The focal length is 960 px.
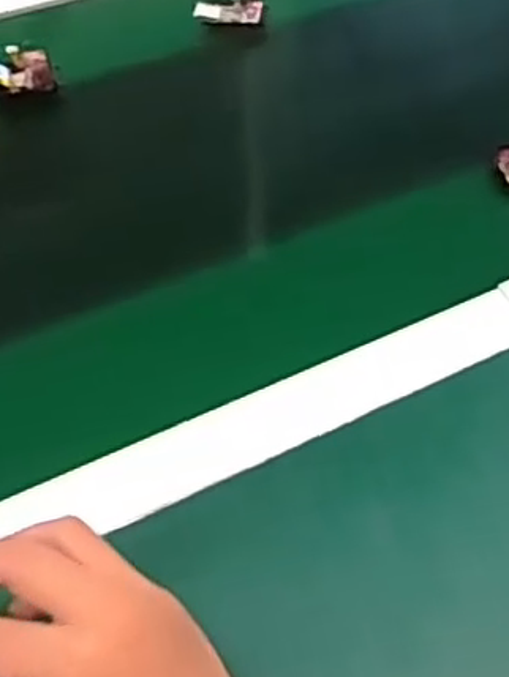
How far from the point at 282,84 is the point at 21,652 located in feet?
2.232

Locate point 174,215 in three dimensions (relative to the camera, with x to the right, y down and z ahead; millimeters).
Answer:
(-89, -142, 1124)

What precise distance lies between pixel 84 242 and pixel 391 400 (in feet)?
2.334

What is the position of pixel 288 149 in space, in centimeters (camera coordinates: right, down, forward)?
(3.5, -18.8, 95.3)

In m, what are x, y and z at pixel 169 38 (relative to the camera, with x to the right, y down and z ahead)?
(-0.084, -0.308, 1.005)

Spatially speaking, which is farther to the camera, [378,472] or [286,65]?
[286,65]

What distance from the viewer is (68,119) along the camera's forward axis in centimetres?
109.1

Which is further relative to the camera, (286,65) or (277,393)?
(286,65)

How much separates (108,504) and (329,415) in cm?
12.1

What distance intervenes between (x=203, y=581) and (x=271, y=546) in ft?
0.119

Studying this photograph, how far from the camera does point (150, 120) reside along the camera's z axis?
3.530 ft

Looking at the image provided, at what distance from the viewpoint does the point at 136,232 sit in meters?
1.141

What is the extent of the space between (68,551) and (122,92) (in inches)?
30.46

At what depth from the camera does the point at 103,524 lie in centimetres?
47.8

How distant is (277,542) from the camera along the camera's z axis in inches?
18.51

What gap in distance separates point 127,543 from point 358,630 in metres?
0.117

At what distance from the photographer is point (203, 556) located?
18.29 inches

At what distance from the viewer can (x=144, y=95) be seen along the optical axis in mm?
1063

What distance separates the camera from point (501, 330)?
543 mm

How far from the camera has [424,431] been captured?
498mm
